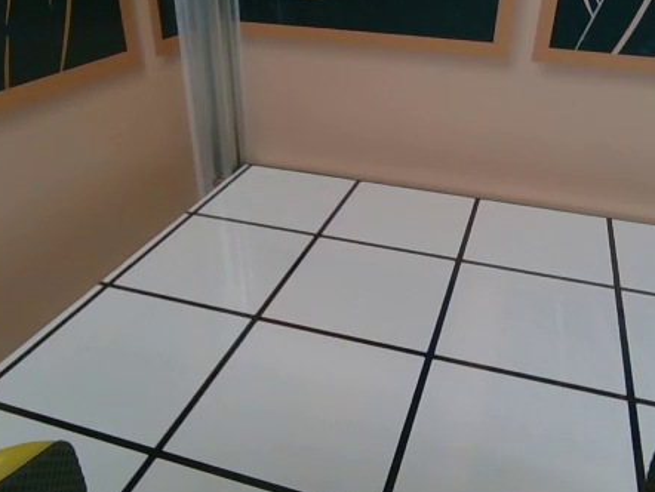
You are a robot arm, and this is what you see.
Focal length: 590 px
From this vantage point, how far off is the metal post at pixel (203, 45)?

Around 50.1cm.

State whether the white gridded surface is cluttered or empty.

empty

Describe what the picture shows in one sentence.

A glossy white surface with a grid of black lines sits in a corner between beige walls, with a silvery vertical post in the corner and dark framed panels above.

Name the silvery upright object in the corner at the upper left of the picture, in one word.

post

